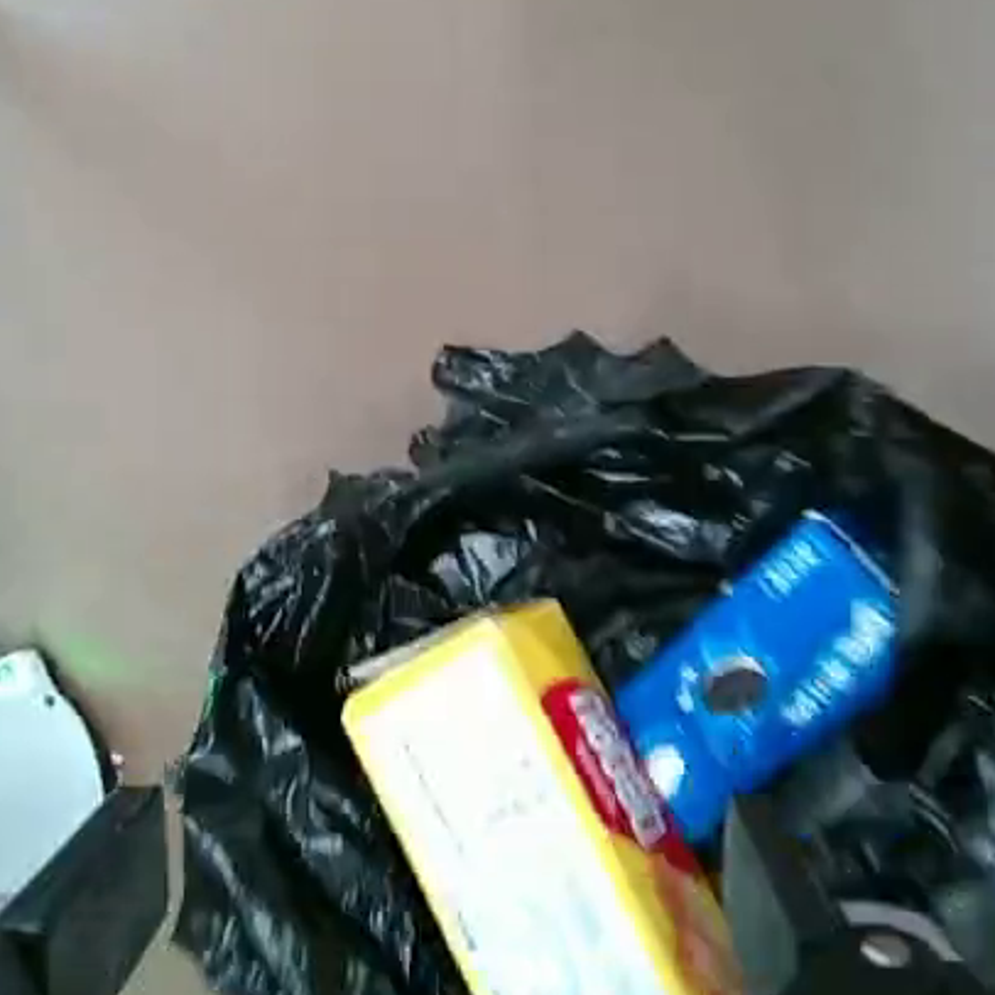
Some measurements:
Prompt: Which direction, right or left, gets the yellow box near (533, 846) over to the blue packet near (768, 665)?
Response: Right

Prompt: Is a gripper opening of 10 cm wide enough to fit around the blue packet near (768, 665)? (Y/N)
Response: Y

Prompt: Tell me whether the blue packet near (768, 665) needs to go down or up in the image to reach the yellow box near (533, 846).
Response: Down

